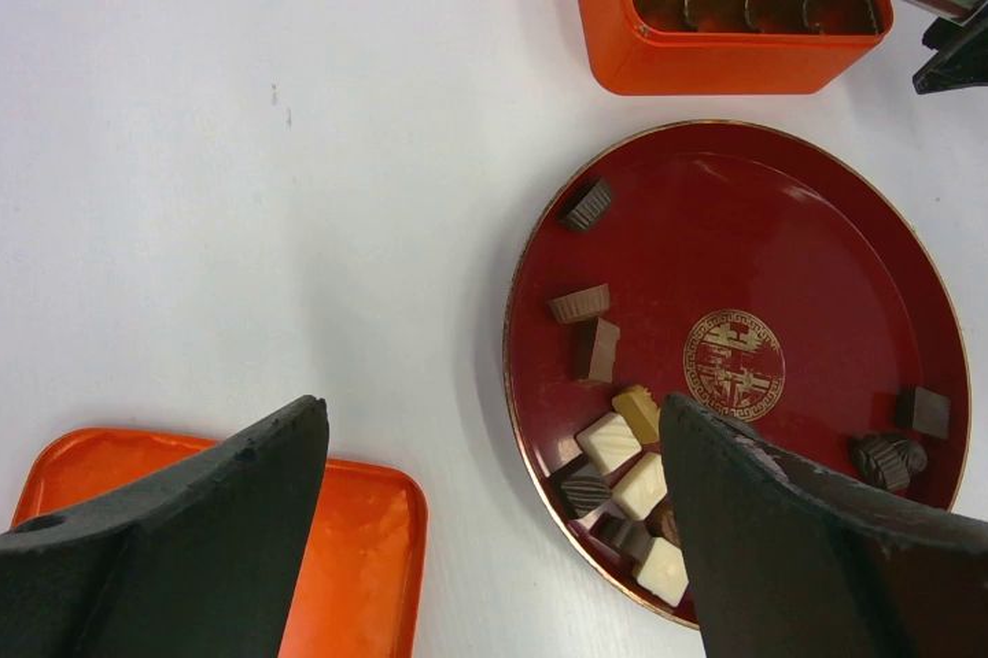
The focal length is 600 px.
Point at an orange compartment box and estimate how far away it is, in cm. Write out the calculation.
Position in the image: (649, 62)
Edges: (587, 47), (873, 47)
Size in pixels = 873 - 587 = 286 px
True size ≈ 18.0 cm
Distance = focal length × true size / size in pixels = 600 × 18.0 / 286 = 37.8 cm
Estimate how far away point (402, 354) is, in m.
0.32
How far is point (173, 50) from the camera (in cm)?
32.8
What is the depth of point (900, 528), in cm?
6.7
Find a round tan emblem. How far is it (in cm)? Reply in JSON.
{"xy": [734, 359], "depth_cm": 36.2}
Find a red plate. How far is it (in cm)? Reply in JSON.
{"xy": [745, 243], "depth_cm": 38.0}
